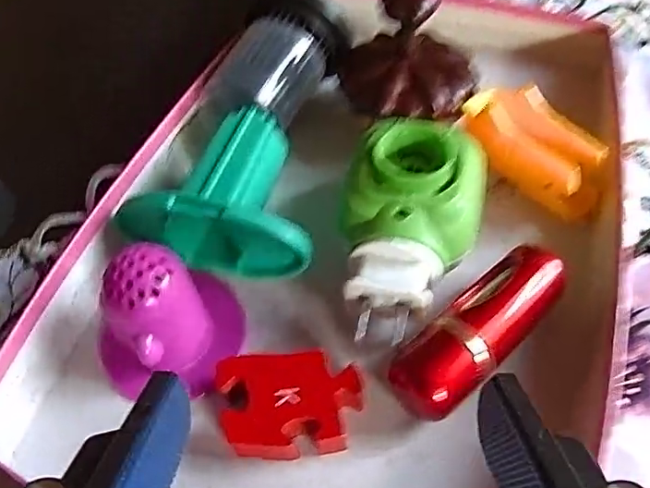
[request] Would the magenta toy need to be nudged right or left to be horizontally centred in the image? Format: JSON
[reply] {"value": "right"}
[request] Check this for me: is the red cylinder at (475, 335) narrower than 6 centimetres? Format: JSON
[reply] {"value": true}
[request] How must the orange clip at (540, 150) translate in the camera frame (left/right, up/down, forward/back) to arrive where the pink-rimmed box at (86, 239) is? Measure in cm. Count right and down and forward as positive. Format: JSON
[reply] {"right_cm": -17.6, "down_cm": 3.6, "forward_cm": -1.4}
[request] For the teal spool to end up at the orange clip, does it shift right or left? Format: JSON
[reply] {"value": "right"}
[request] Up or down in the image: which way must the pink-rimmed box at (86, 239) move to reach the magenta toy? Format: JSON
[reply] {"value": "down"}
